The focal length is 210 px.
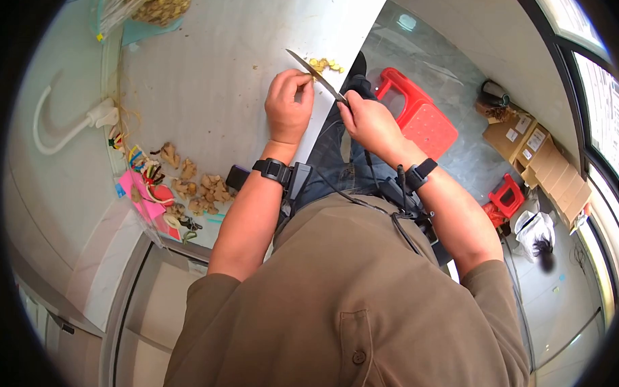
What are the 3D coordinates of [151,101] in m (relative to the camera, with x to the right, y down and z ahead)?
(-0.411, -0.233, 0.382)

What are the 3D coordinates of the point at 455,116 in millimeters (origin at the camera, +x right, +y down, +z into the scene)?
(1052, -562, 1166)

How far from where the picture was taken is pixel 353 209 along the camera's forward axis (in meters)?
0.30

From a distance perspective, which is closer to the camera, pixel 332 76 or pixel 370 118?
pixel 370 118

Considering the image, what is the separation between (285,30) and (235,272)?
43.3 cm

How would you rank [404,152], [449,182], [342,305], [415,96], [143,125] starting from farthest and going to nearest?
[415,96] > [143,125] > [404,152] > [449,182] > [342,305]

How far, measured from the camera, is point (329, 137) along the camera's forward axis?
0.67m

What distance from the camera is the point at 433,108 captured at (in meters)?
0.71

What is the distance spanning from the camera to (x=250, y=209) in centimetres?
33.6

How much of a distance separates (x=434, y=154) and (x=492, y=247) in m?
0.77

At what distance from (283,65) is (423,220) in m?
0.41

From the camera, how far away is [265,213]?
353mm

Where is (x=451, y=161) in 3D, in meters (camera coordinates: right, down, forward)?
(1.174, -0.263, 1.415)

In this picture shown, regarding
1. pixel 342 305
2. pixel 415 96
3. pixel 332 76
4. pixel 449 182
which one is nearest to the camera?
pixel 342 305

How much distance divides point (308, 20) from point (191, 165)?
44.5cm

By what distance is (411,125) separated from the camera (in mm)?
778

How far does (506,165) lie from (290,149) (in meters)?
2.44

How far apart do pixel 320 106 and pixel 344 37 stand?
0.15 m

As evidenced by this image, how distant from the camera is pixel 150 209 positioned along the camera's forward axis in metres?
0.59

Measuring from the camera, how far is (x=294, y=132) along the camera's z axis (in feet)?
1.17

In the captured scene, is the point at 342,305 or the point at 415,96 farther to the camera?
the point at 415,96

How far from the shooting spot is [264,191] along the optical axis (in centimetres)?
35.5
